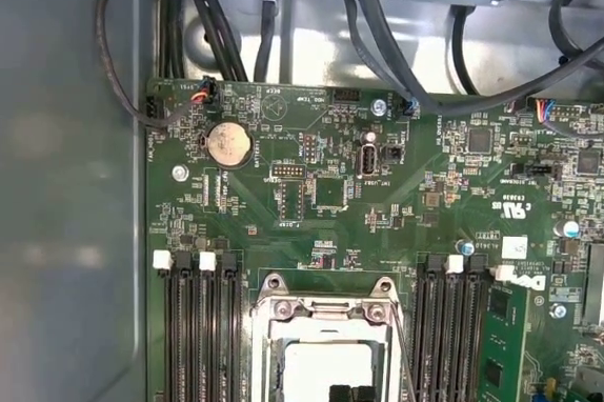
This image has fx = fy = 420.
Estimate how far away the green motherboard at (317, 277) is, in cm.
21.5
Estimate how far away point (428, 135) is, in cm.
20.6
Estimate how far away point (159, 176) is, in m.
0.200
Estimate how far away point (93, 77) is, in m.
0.152
